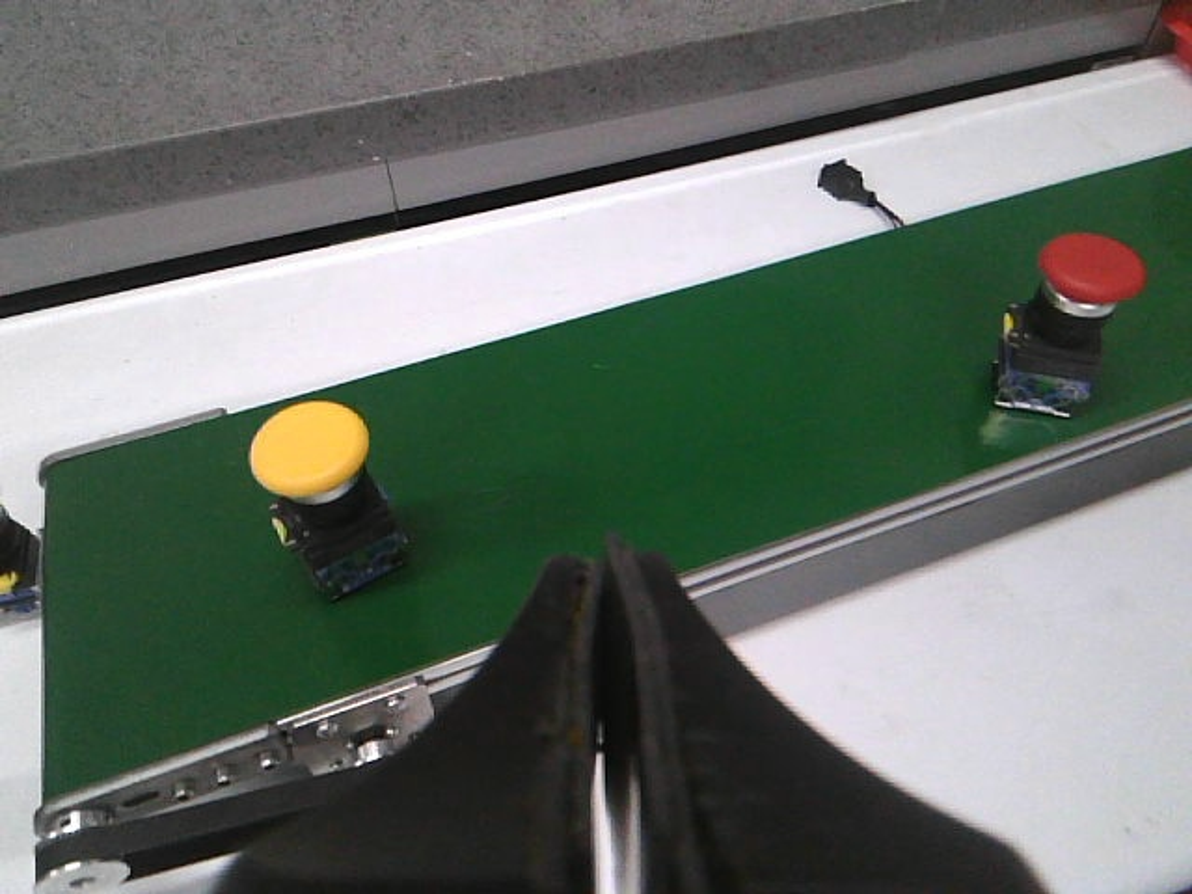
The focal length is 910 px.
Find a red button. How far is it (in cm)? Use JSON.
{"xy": [1090, 269], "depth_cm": 36.2}
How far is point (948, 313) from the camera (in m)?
0.44
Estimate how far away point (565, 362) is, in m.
0.42
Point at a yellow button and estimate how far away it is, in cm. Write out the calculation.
Pixel: (308, 451)
Edges: (249, 461), (368, 437)
Span in pixels = √((368 - 249)² + (461 - 437)²) = 121 px
True span ≈ 3.9 cm
Distance from the camera = focal length · true span / span in pixels = 910 · 3.9 / 121 = 29.3 cm
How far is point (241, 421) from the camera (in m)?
0.40
